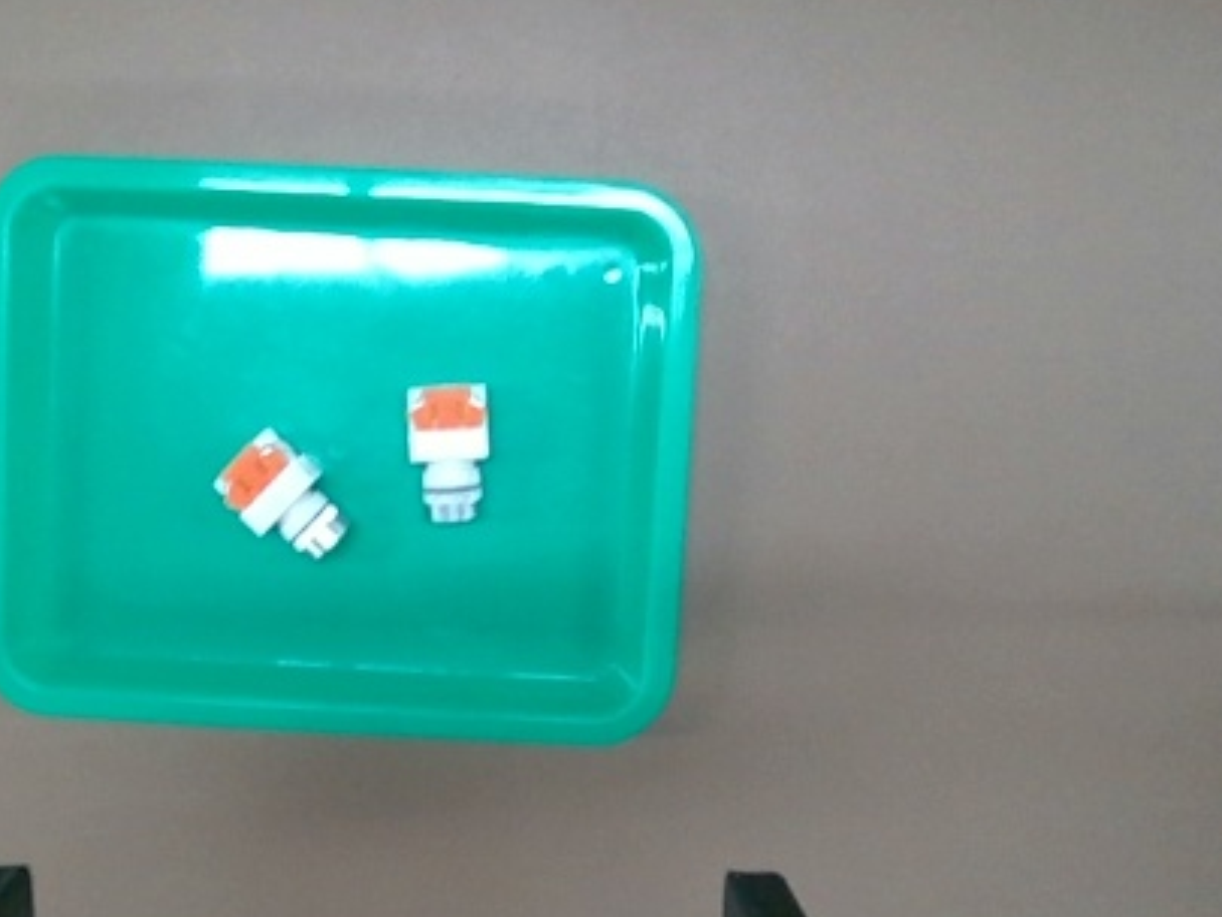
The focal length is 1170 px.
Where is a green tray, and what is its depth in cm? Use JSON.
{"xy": [113, 565], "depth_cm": 57.9}
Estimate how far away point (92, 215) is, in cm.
56.3
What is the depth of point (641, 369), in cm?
56.3
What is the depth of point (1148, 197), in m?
0.554
